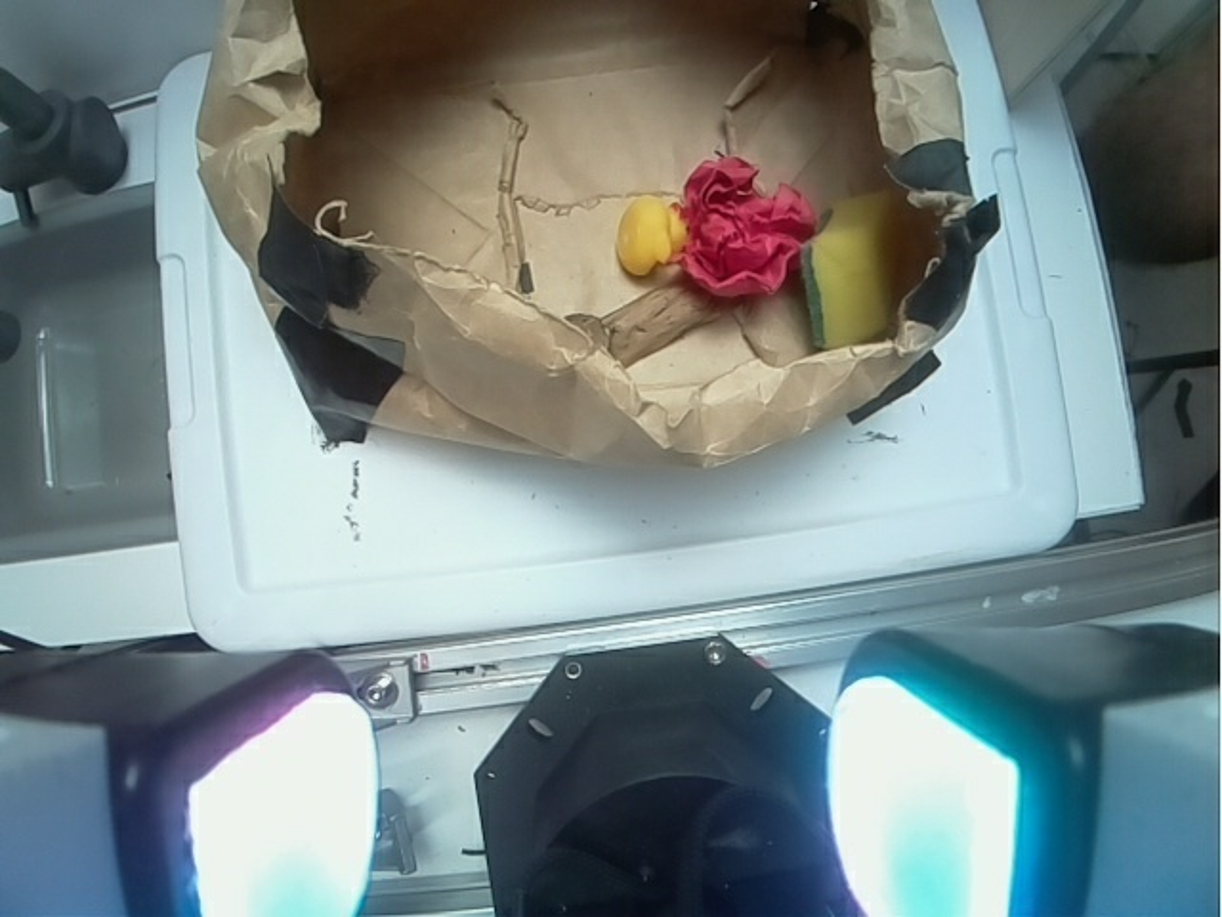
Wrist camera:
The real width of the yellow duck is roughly 0.03 metres.
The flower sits 0.26 metres from the camera.
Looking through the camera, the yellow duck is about 0.27 metres away.
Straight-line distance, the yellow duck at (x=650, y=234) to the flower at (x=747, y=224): 0.04 metres.
